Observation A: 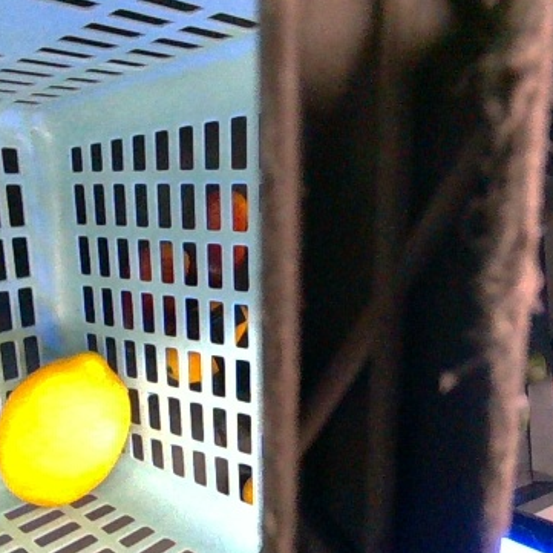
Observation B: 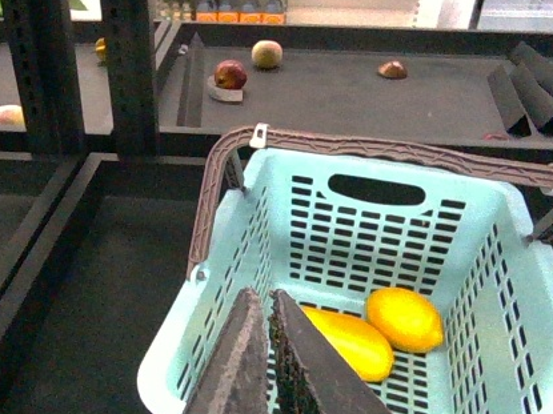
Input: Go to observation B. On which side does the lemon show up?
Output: right
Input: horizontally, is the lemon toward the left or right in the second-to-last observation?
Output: left
